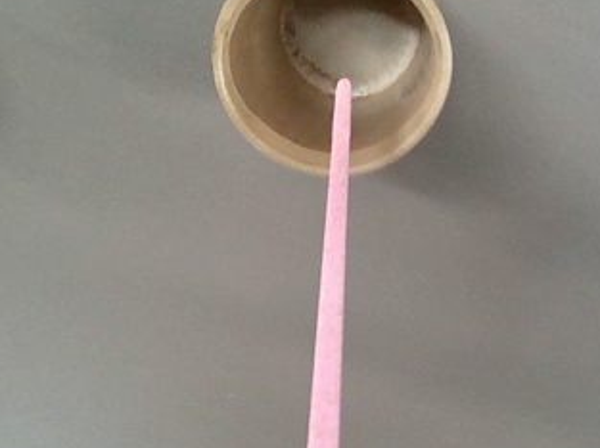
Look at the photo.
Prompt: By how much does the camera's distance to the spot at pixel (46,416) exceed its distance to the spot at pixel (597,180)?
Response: 93 millimetres

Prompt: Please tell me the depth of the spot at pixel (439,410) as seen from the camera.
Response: 459 millimetres

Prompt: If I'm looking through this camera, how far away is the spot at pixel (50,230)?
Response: 444 millimetres

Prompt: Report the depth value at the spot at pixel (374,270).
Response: 431 millimetres

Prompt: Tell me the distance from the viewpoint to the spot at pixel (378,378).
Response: 456 millimetres

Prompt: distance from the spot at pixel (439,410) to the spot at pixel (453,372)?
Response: 29 millimetres

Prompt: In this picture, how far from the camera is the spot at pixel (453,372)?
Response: 448 millimetres

